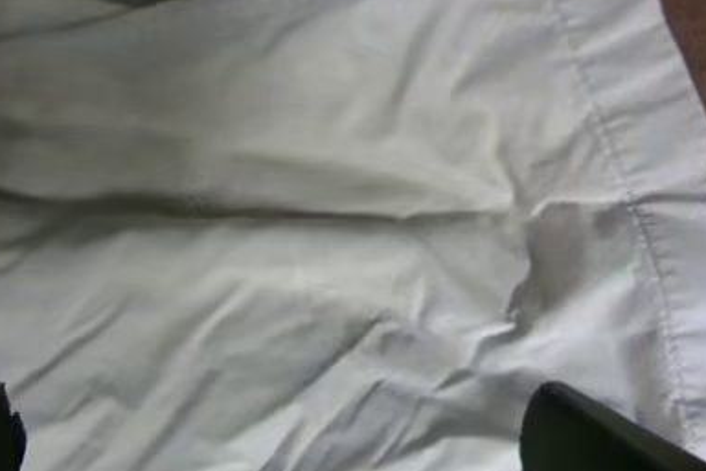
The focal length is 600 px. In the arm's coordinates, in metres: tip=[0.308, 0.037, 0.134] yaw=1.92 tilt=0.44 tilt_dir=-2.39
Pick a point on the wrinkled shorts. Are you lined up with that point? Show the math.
Wrinkled shorts: at (274, 234)
Going straight down, the gripper lands at: (337, 274)
Gap right in the picture ~ -0.024 m
Gap up in the picture ~ 0.015 m
Picture right, in the arm's axes = (cos(yaw), sin(yaw)) = (cos(1.92), sin(1.92)) = (-0.342, 0.940)
Picture up, in the arm's axes = (-sin(yaw), cos(yaw)) = (-0.940, -0.342)
Move = gap right * picture right + gap up * picture up = -0.024 * (-0.342, 0.940) + 0.015 * (-0.940, -0.342) = (-0.006, -0.028) m
Goal = tip + move = (0.308, 0.037) + (-0.006, -0.028) = (0.302, 0.009) m
Length of the move = sqrt((-0.006)**2 + (-0.028)**2) = 0.029 m
Lined up (within 0.02 m)? 0.029 >= 0.02, so no
